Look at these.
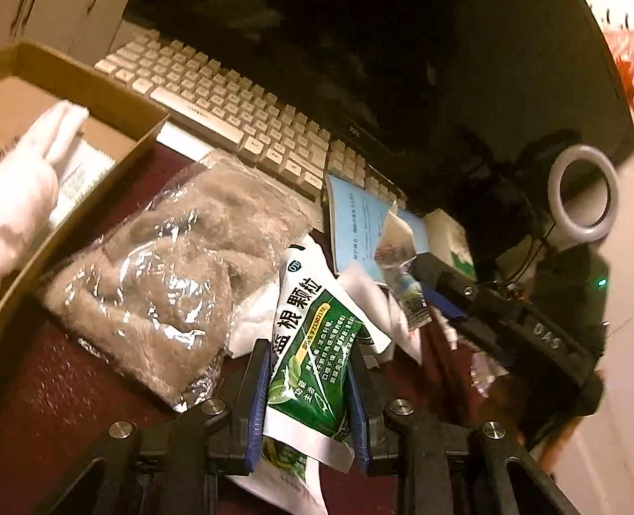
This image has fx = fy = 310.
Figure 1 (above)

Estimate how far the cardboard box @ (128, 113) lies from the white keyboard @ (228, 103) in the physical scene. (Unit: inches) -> About 4.7 inches.
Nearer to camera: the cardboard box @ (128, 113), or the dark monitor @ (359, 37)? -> The cardboard box.
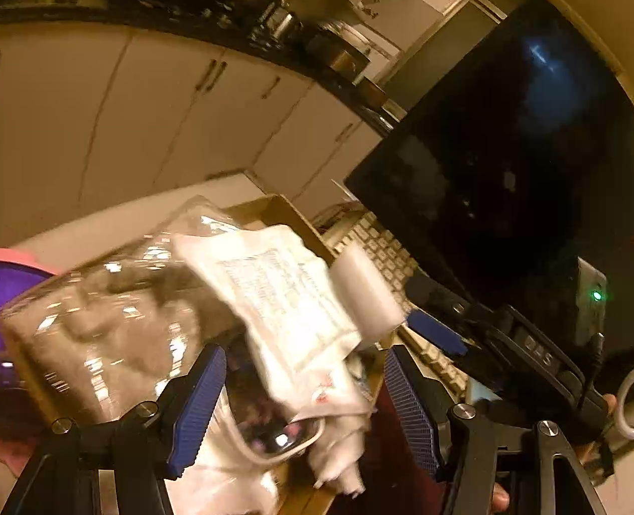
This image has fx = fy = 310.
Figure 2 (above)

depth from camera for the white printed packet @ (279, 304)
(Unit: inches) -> About 7.0 inches.
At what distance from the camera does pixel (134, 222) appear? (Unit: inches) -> About 41.0 inches.
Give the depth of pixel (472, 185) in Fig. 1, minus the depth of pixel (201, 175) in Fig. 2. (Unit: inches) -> -37.0 inches.
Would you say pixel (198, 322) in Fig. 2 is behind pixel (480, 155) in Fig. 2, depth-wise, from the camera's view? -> No.
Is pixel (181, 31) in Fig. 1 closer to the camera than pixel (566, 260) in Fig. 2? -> Yes.
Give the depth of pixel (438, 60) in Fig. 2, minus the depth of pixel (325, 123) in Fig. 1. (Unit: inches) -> 45.8 inches.
